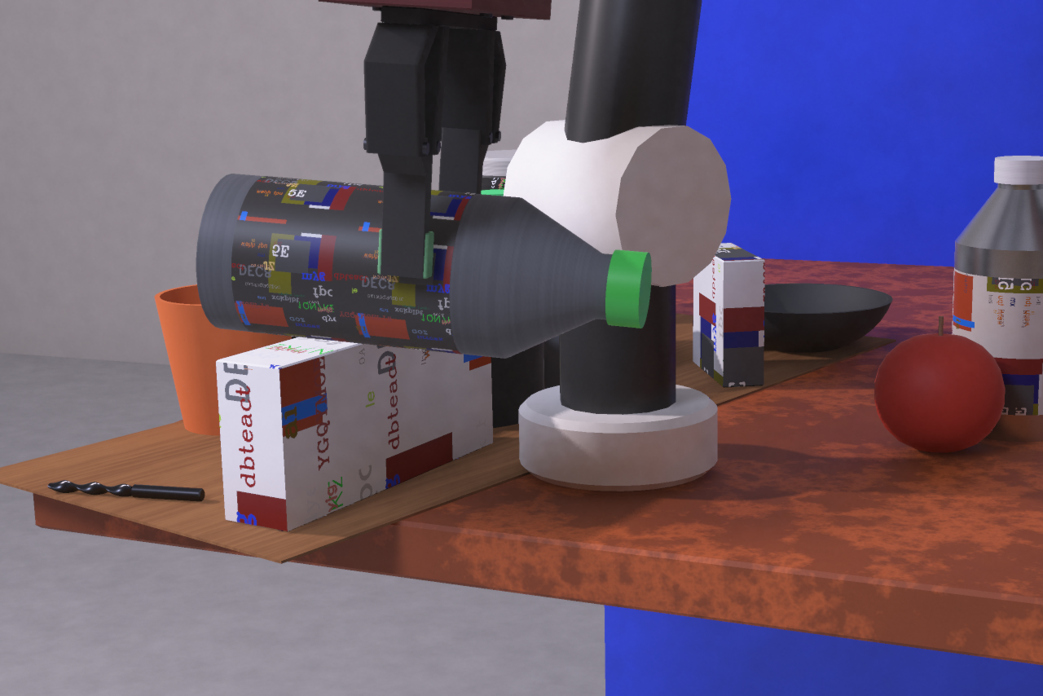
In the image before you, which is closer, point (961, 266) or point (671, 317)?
point (671, 317)

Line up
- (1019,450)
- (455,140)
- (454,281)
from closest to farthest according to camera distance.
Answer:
(454,281), (455,140), (1019,450)

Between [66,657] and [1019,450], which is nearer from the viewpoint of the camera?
[1019,450]

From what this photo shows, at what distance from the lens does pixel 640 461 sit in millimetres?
812

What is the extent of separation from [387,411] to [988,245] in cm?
33.8

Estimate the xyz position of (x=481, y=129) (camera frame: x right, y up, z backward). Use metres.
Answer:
(-0.017, 0.092, -0.687)

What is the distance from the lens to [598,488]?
0.818 m

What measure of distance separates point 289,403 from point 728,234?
2.894 ft

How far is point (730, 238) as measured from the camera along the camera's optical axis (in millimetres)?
1573

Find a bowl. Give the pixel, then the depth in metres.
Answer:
(820,325), 1.099 metres

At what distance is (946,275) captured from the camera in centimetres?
144.3

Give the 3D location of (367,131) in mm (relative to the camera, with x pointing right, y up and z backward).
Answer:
(-56, 79, -598)

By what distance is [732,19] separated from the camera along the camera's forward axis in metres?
1.531

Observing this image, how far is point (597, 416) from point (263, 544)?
0.600ft

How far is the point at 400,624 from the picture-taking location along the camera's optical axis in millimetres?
2699

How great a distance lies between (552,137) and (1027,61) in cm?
74.7

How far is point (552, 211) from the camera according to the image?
81.6 cm

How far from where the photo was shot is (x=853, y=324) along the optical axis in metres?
1.106
